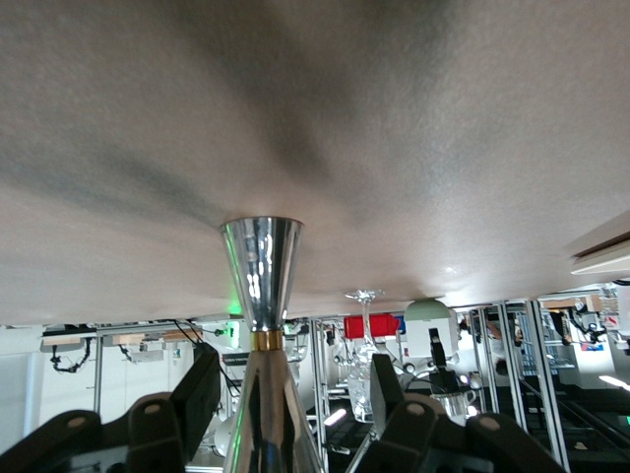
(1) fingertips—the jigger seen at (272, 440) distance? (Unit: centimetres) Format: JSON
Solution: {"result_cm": 2.7}
